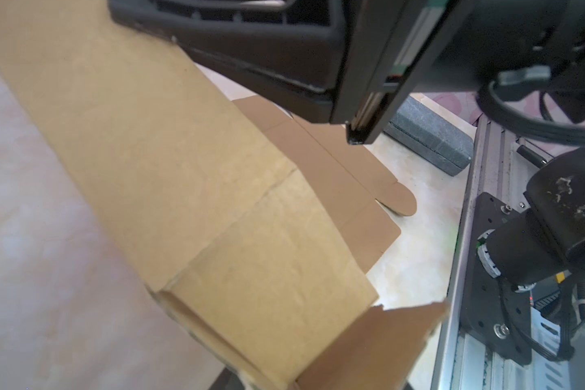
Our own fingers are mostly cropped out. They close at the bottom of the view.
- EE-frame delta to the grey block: Right 6 inches; up 1 inch; forward 12 inches.
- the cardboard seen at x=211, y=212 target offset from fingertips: Left 1 inch; up 2 inches; forward 0 inches.
